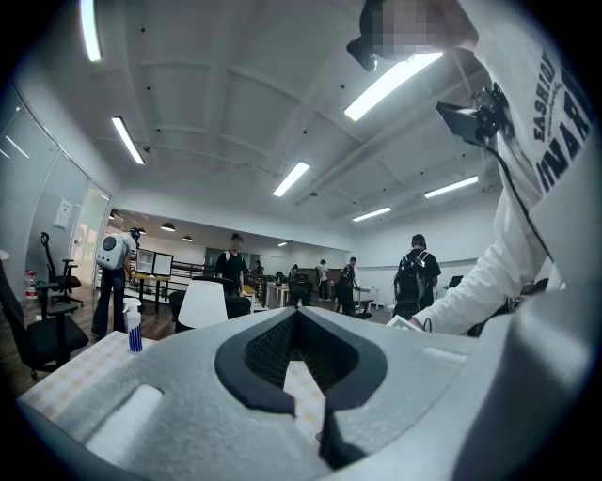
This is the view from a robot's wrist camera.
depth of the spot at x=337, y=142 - 8 ft
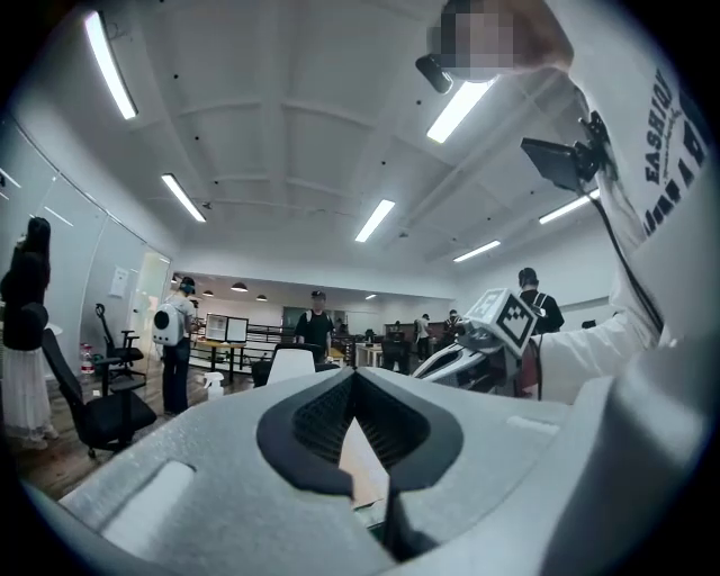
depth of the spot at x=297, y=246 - 13 ft
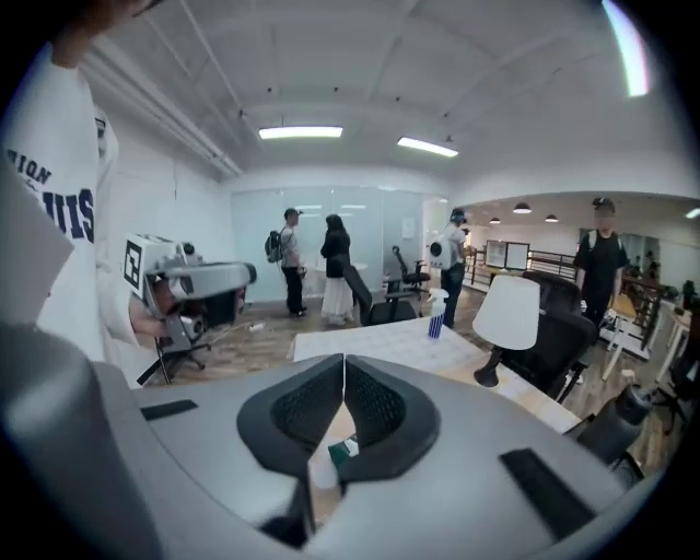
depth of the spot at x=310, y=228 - 11 ft
